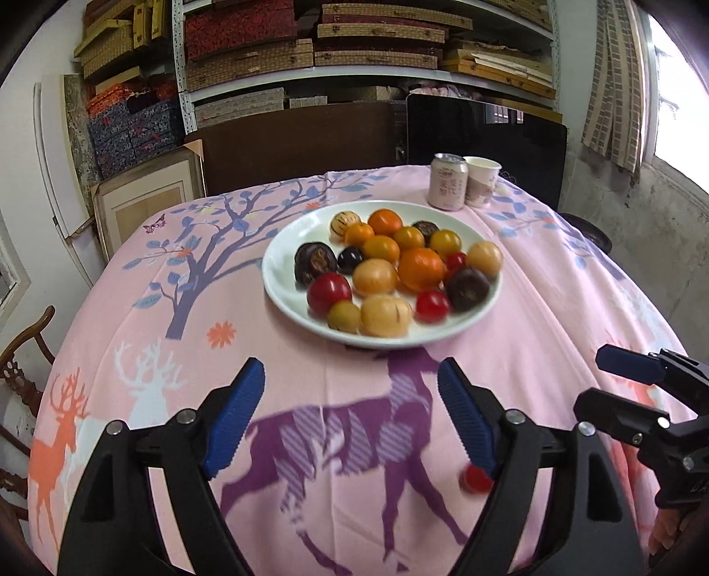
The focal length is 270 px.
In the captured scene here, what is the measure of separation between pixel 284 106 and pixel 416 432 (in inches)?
47.90

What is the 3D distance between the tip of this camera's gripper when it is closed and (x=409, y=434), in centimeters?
8.9

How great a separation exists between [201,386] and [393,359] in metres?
0.168

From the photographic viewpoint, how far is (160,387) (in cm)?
19.7

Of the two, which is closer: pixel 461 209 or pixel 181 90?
pixel 461 209

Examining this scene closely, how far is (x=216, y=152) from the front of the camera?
3.018ft

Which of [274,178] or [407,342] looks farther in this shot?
[274,178]

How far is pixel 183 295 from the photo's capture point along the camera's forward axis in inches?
11.48

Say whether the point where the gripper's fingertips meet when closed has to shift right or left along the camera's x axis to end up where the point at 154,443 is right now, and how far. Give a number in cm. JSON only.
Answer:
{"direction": "left", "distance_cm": 5.6}

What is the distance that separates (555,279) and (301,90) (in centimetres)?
119.7

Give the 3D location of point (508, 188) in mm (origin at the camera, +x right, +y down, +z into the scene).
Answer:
(342, -225, 491)

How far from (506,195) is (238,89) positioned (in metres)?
1.070

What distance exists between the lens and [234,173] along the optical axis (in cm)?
98.4

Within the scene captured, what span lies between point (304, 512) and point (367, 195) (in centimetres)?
46.8

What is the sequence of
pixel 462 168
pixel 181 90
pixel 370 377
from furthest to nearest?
1. pixel 181 90
2. pixel 462 168
3. pixel 370 377

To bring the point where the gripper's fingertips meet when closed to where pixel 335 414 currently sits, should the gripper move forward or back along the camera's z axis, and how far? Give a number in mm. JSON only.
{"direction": "forward", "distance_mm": 57}

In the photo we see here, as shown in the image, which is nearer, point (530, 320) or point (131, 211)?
point (530, 320)

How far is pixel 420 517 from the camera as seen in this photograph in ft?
0.412

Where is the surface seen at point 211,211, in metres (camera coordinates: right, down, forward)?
(-0.271, -0.157, 0.467)

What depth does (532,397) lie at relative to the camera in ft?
0.588

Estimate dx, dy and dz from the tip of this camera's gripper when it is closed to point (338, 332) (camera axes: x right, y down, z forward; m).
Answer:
(-0.008, -0.005, 0.070)

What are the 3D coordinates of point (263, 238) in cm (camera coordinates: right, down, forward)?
(-12.5, -7.8, 37.6)

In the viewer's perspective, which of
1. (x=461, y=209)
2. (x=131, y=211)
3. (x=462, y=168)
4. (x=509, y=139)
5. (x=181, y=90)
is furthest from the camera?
(x=509, y=139)

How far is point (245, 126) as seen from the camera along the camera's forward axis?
2.950ft

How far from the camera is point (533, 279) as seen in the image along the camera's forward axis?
288 mm

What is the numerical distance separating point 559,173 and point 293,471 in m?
1.703

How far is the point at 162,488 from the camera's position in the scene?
12.8 centimetres
